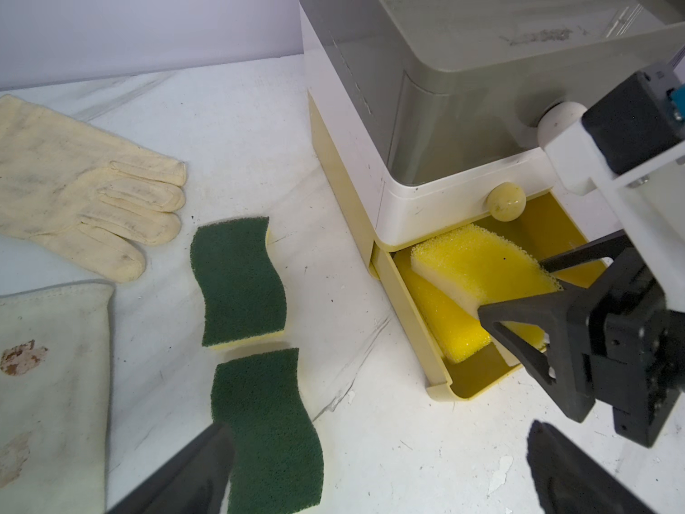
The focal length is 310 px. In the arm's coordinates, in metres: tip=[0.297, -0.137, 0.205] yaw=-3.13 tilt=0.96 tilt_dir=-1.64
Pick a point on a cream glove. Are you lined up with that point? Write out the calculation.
Cream glove: at (54, 183)
Going straight down, the gripper lands at: (357, 438)
Offset right in the image: about -0.315 m
Offset up in the image: about 0.213 m
Image right, in the arm's axes = (cos(yaw), sin(yaw)) = (cos(-3.13), sin(-3.13)) = (-1.000, -0.012)
Image up, in the arm's axes = (-sin(yaw), cos(yaw)) = (0.012, -1.000)
Move = offset right * image right + offset up * image up = -0.315 * (-1.000, -0.012) + 0.213 * (0.012, -1.000) = (0.318, -0.209) m
Target = tip + move = (0.297, -0.137) + (0.318, -0.209) = (0.615, -0.346) m
Length of the move = sqrt(0.318^2 + (-0.209)^2) = 0.381 m
Lined up (within 0.02 m)? 0.381 >= 0.02, so no
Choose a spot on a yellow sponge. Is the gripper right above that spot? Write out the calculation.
Yellow sponge: at (470, 263)
Going straight down, the gripper lands at: (357, 438)
Offset right in the image: about 0.082 m
Offset up in the image: about 0.117 m
Image right, in the arm's axes = (cos(yaw), sin(yaw)) = (cos(-3.13), sin(-3.13)) = (-1.000, -0.012)
Image up, in the arm's axes = (-sin(yaw), cos(yaw)) = (0.012, -1.000)
Move = offset right * image right + offset up * image up = 0.082 * (-1.000, -0.012) + 0.117 * (0.012, -1.000) = (-0.081, -0.118) m
Target = tip + move = (0.297, -0.137) + (-0.081, -0.118) = (0.216, -0.255) m
Length of the move = sqrt((-0.081)^2 + (-0.118)^2) = 0.143 m
Lined up (within 0.02 m)? 0.143 >= 0.02, so no
